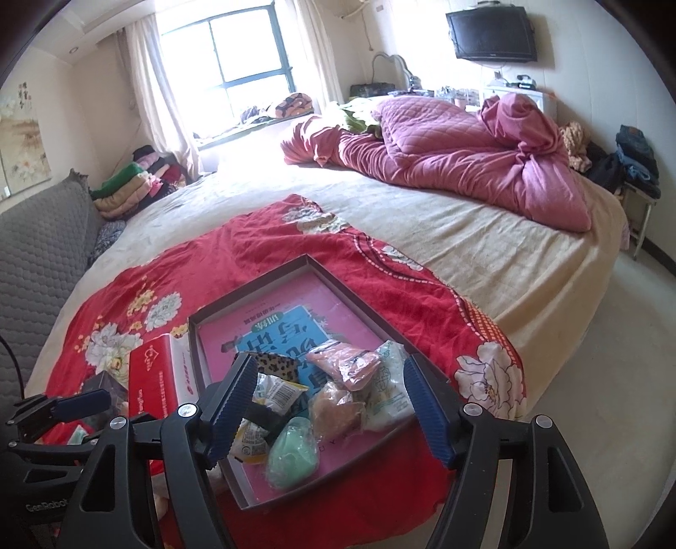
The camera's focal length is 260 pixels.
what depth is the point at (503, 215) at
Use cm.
45.6
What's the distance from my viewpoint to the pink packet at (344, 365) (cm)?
23.2
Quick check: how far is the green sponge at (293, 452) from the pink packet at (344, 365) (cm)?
9.2
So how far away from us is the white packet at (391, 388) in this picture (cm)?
21.2
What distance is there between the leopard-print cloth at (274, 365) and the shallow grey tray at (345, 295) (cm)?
13.8
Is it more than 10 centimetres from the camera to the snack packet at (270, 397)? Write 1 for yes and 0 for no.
1
